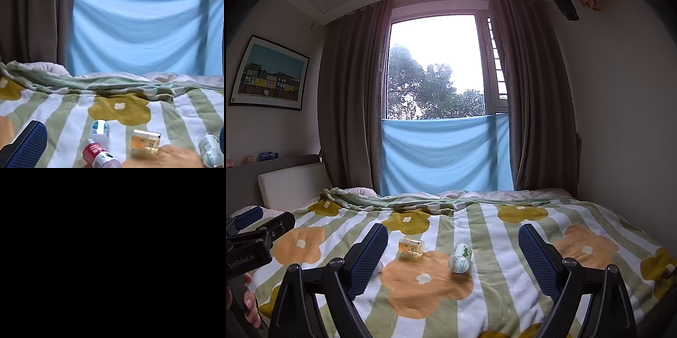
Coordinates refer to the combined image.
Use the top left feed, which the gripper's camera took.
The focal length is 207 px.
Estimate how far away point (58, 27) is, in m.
1.17
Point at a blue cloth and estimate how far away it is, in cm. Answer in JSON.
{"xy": [144, 30], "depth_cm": 135.3}
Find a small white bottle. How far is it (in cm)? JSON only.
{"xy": [101, 129], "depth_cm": 57.4}
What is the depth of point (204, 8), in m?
1.34
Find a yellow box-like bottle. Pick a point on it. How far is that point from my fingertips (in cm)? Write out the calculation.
Where the fingertips would meet: at (133, 118), depth: about 13.1 cm
Yellow box-like bottle: at (146, 142), depth: about 54.4 cm
Forward = object depth - fingertip depth = 54.4 - 13.1 = 41.3 cm
Right of the fingertips: about 3.5 cm
Down from the fingertips: about 18.3 cm
Straight-line distance = sqrt(forward^2 + right^2 + down^2) = sqrt(41.3^2 + 3.5^2 + 18.3^2) = 45.3 cm
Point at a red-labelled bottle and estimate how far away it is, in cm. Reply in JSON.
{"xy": [101, 158], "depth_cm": 43.4}
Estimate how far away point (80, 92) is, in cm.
89.2
